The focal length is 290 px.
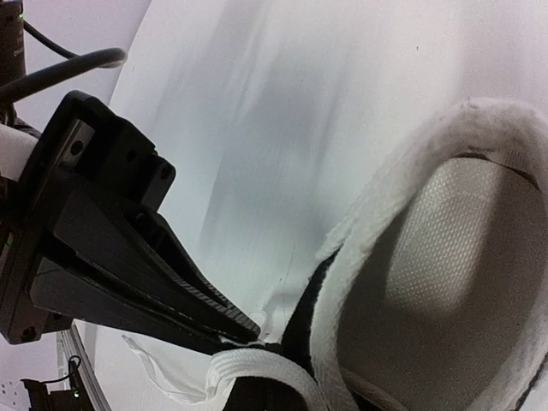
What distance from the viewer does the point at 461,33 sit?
0.10 m

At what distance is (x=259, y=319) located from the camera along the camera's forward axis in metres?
0.17

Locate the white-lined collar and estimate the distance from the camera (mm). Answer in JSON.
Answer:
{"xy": [428, 240], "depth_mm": 107}

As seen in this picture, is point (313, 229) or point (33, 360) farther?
point (33, 360)

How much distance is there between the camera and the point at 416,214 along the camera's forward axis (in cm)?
11.2

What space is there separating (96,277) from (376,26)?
0.18m

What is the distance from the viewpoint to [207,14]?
0.27 m

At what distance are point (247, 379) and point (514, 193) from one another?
4.39 inches

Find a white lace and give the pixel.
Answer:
(257,367)

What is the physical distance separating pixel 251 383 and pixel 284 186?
4.50 inches

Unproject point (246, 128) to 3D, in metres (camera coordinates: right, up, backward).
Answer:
(-0.015, 0.053, -0.196)

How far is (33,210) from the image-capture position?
79mm

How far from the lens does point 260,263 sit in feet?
0.56

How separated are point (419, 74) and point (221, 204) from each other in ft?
0.48

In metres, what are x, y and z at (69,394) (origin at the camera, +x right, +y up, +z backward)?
(-0.358, -0.340, -0.372)

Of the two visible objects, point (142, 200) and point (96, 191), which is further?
point (142, 200)

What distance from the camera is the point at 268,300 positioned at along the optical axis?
0.533 feet

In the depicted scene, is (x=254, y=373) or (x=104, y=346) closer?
(x=254, y=373)

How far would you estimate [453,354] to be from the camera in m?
0.09
